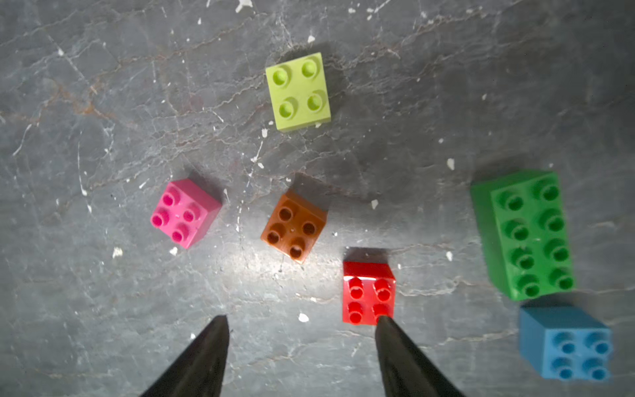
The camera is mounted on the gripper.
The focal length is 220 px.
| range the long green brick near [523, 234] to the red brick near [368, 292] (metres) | 0.089 |
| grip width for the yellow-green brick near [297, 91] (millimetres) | 32 |
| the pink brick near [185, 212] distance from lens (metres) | 0.145 |
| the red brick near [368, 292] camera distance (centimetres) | 14.0 |
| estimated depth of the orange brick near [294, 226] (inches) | 5.5 |
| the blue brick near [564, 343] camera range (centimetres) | 12.7 |
